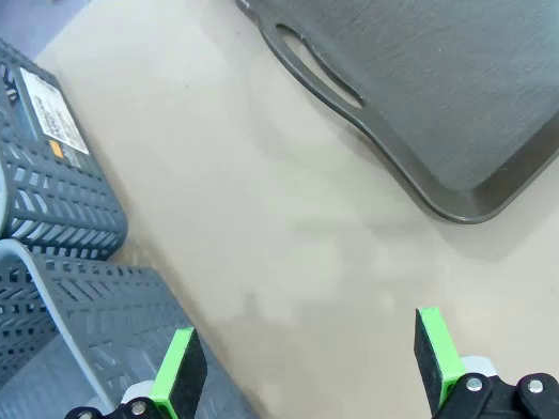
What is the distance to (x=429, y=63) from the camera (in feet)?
0.788

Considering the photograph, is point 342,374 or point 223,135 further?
point 223,135

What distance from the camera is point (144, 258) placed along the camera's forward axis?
0.890ft

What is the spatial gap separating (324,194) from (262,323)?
0.308ft

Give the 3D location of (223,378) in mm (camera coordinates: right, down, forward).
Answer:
(-36, 111, 236)

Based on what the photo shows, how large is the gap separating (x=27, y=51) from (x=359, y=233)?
2.073 m

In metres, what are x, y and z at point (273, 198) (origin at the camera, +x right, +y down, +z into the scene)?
(-0.004, -0.007, 0.256)

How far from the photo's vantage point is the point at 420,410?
21.9 centimetres

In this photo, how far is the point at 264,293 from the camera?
25.0 centimetres

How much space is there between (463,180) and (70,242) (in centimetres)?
24.8

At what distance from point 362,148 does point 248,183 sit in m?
0.080

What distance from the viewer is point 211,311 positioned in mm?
256

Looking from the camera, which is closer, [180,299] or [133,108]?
[180,299]

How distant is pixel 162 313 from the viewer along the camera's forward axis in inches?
9.00

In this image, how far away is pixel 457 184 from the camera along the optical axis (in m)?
0.228

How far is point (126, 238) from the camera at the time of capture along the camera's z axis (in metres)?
0.276

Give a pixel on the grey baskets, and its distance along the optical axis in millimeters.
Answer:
(64,204), 205 millimeters

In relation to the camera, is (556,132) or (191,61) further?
(191,61)
